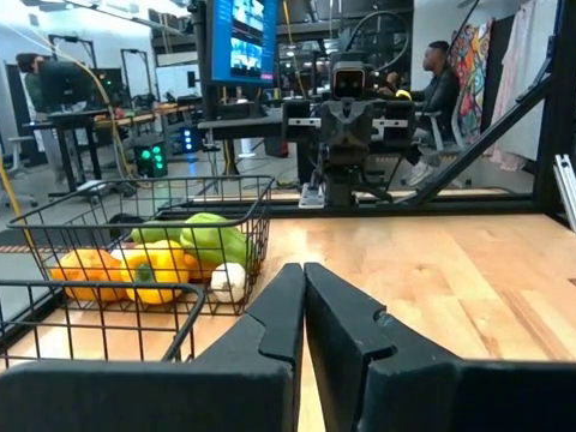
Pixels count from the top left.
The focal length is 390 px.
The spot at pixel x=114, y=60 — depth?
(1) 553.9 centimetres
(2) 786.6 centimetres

(1) 553.9 centimetres

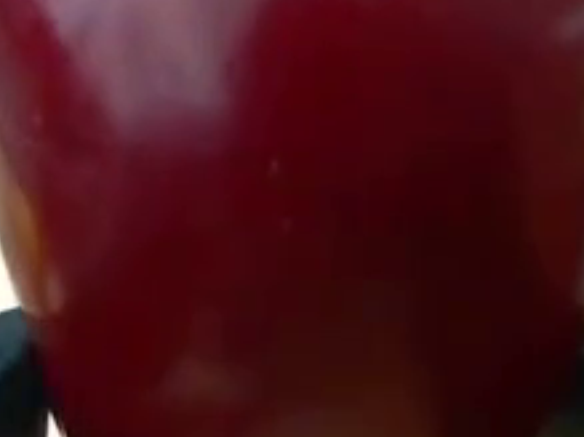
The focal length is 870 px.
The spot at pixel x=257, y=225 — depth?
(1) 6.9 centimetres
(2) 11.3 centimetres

(1) 6.9 centimetres

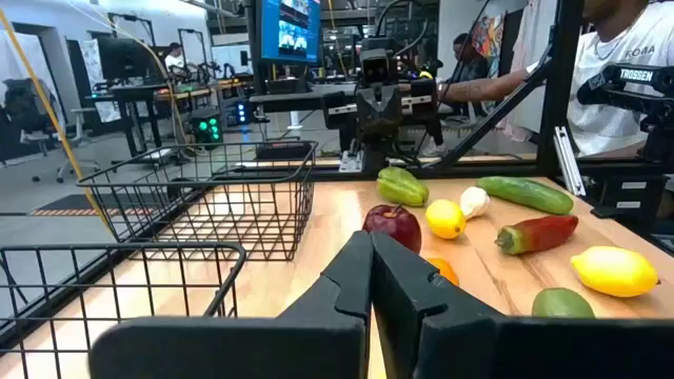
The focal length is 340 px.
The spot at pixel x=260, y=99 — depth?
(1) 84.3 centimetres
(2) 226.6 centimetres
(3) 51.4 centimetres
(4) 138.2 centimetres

(4) 138.2 centimetres

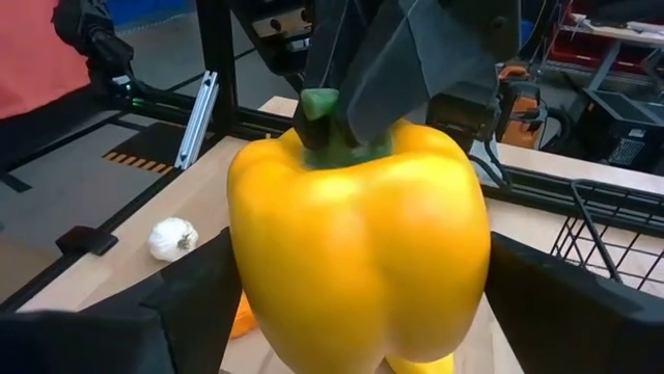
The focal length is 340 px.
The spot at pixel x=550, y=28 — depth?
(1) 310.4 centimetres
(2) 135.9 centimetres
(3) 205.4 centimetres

(1) 310.4 centimetres

